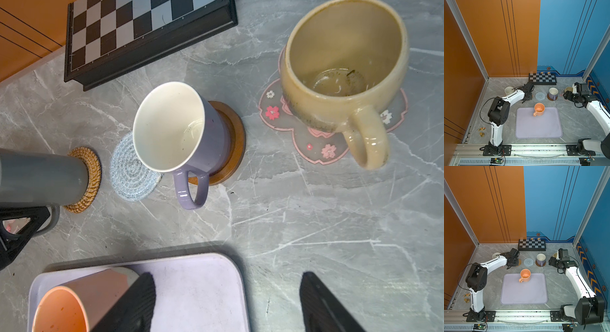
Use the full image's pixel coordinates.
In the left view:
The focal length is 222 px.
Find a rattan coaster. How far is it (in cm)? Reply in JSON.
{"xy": [94, 178], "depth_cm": 36.8}
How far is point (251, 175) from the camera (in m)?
0.278
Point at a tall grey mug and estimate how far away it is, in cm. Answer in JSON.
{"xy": [27, 178], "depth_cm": 29.4}
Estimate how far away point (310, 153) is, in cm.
25.5
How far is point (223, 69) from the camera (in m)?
0.319
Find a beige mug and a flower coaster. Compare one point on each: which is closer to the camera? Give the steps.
Beige mug: at (343, 61), depth ≈ 24.1 cm
Flower coaster: at (277, 112), depth ≈ 27.7 cm
Comparison: 24.1 < 27.7
Answer: beige mug
